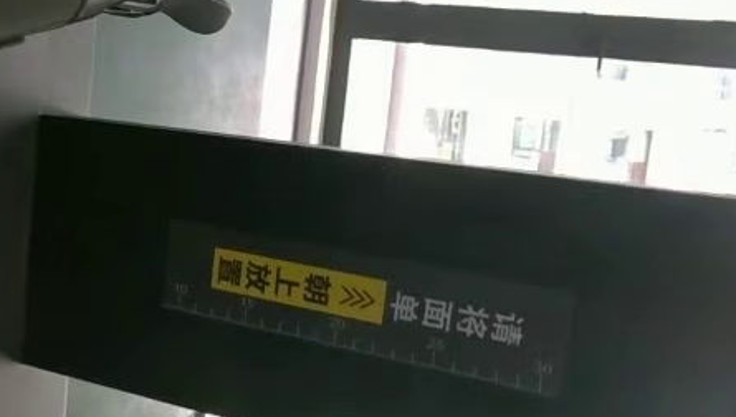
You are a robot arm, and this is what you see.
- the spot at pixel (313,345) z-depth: 35 cm
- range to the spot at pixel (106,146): 37 cm
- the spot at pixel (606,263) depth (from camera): 31 cm
